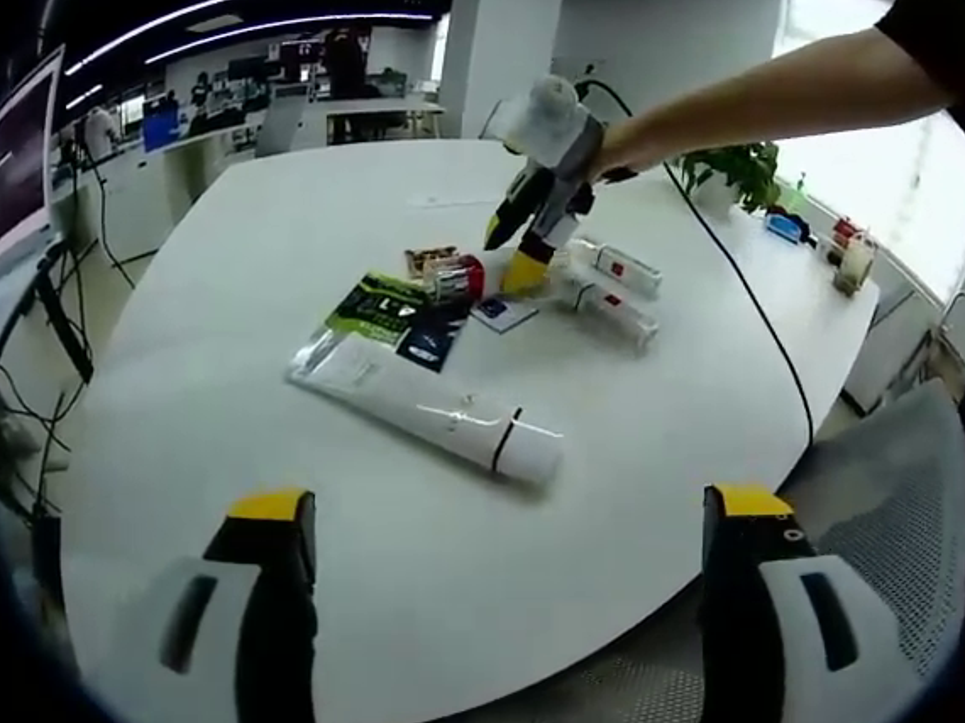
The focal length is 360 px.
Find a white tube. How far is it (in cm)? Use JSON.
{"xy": [483, 429], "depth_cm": 21.1}
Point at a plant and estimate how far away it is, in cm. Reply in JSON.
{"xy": [749, 166], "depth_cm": 73.1}
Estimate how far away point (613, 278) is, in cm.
43.7
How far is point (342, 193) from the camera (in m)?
0.561
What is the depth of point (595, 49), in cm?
259.3
